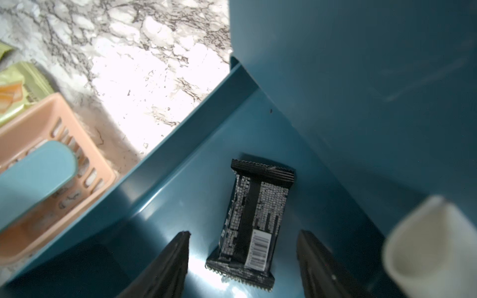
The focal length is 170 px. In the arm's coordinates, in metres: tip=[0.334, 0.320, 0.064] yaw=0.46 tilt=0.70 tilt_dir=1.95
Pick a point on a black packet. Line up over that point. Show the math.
Black packet: at (241, 258)
Where the gripper would land: (238, 230)
Offset right in the picture ~ 0.003 m
Offset up in the picture ~ -0.019 m
Picture right, in the arm's axes = (cos(yaw), sin(yaw)) = (cos(0.46), sin(0.46)) = (0.896, 0.444)
Picture up, in the arm's axes = (-sin(yaw), cos(yaw)) = (-0.444, 0.896)
Move = offset right * picture right + offset up * picture up = 0.003 * (0.896, 0.444) + (-0.019) * (-0.444, 0.896) = (0.011, -0.016) m
New position = tip + move = (0.334, 0.320) + (0.011, -0.016) = (0.345, 0.304) m
Distance to move = sqrt(0.011**2 + (-0.016)**2) = 0.019 m
Lined up to begin with (within 0.02 m)? 0.019 < 0.02, so yes
